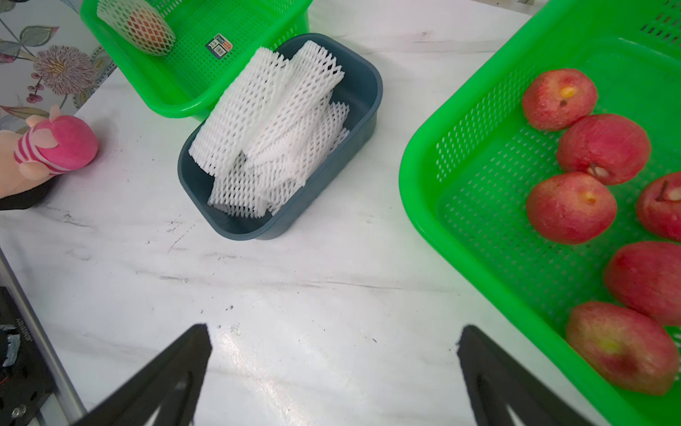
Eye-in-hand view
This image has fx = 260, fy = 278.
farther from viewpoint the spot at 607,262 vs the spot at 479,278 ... spot at 607,262
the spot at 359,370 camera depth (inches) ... 11
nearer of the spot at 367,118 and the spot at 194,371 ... spot at 194,371
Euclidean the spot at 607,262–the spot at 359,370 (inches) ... 10
